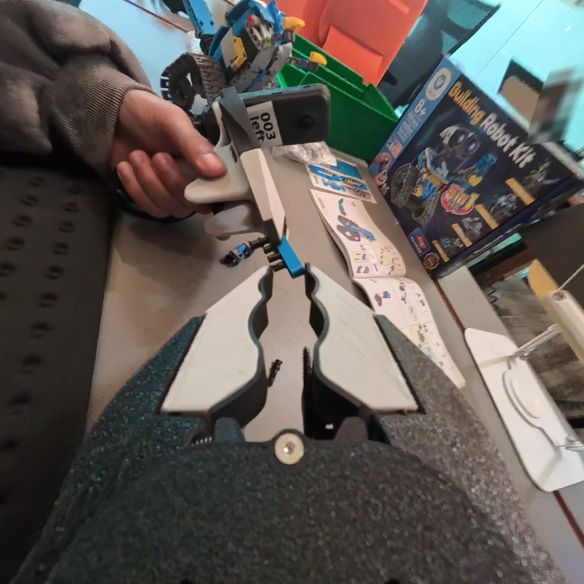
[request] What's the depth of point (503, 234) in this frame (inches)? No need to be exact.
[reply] approx. 15 inches
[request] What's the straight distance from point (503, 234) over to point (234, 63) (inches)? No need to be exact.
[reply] approx. 18 inches
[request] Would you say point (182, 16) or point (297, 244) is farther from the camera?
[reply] point (182, 16)
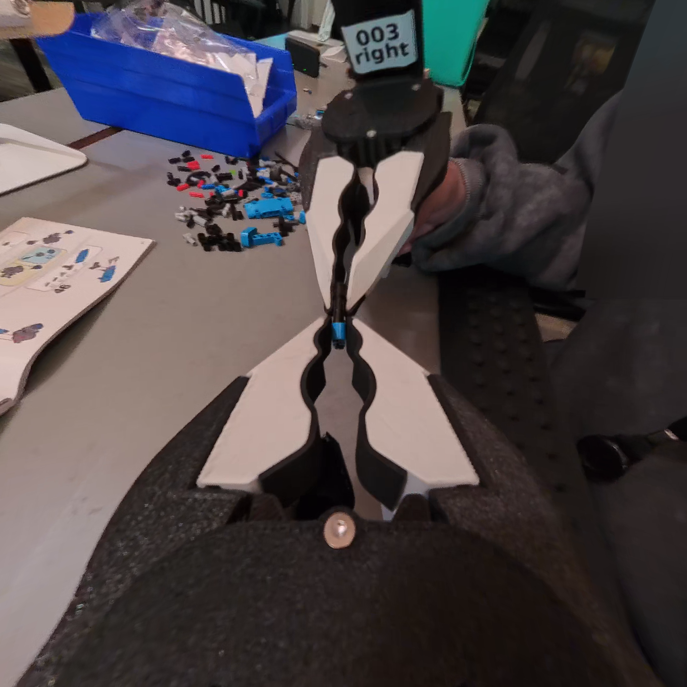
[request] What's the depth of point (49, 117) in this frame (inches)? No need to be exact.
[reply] approx. 17 inches
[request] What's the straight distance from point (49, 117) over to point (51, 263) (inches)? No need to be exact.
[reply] approx. 14 inches
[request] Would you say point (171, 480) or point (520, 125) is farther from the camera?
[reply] point (520, 125)
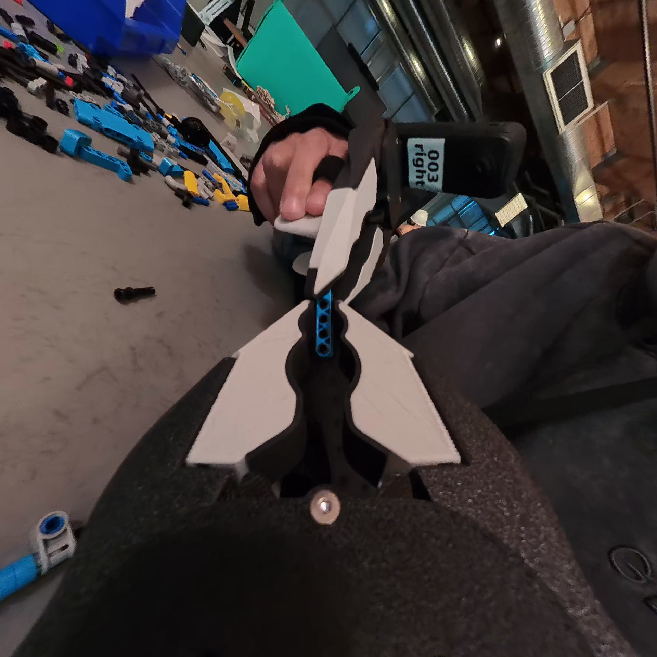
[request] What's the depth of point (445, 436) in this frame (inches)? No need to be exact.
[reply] approx. 3 inches
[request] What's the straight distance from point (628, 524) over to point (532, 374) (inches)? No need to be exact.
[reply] approx. 4 inches
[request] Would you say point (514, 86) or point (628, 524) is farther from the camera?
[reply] point (514, 86)
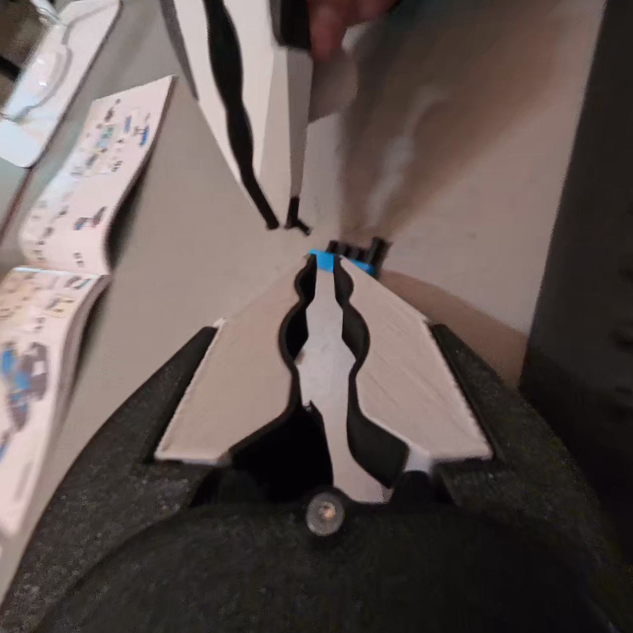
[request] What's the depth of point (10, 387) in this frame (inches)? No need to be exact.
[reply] approx. 11 inches
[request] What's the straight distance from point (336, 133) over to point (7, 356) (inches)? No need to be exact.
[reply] approx. 12 inches
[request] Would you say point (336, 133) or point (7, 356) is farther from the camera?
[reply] point (7, 356)
